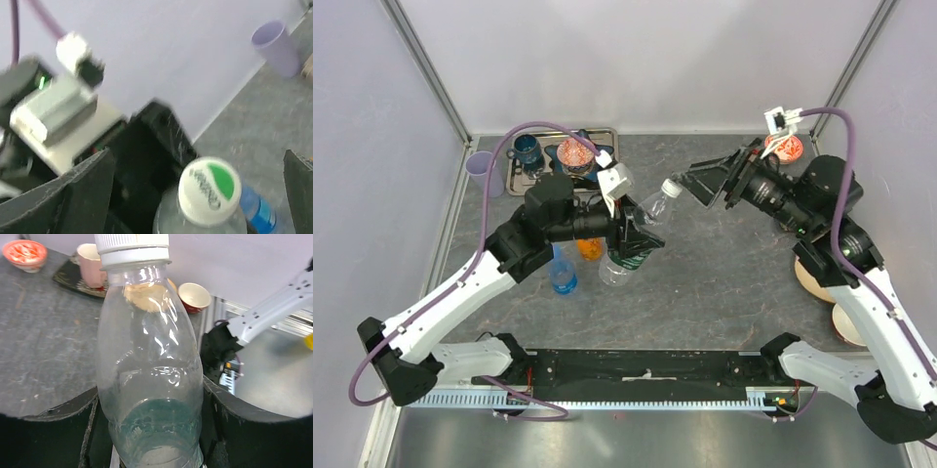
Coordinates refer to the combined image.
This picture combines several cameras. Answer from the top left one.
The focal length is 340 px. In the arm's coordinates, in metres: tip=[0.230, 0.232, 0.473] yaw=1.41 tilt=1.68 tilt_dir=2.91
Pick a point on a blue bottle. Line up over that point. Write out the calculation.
Blue bottle: pixel (258, 213)
Going straight down, the gripper lands at: (239, 196)
Offset right in the picture ≈ -0.133 m, ignoring height (the point only appears right of the landing spot because of the viewpoint)
Offset up in the picture ≈ 0.193 m, ignoring height (the point only appears below the landing spot because of the viewpoint)
Picture right, in the arm's axes = (cos(yaw), sin(yaw)) = (cos(1.41), sin(1.41)) = (0.160, 0.987)
Picture up, in the arm's axes = (-sin(yaw), cos(yaw)) = (-0.987, 0.160)
Move = offset right × picture right + offset up × picture up = -0.133 × (0.160, 0.987) + 0.193 × (-0.987, 0.160) = (-0.212, -0.100) m
New position = tip + move = (0.230, 0.232) + (-0.212, -0.100) = (0.018, 0.132) m
Length of the move = √((-0.212)² + (-0.100)²) = 0.234 m
Lined up before the move (within 0.02 m)? 0.234 ≥ 0.02, so no
